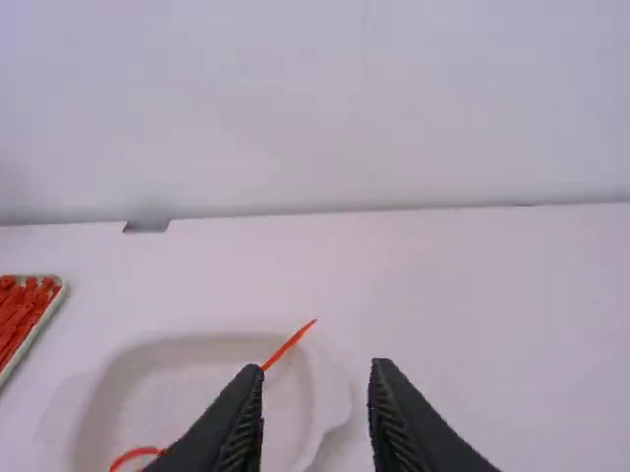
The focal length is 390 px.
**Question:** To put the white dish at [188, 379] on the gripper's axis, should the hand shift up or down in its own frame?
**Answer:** down

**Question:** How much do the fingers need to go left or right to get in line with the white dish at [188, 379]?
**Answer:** left by 121 mm

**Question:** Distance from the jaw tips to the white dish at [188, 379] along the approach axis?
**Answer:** approximately 196 mm

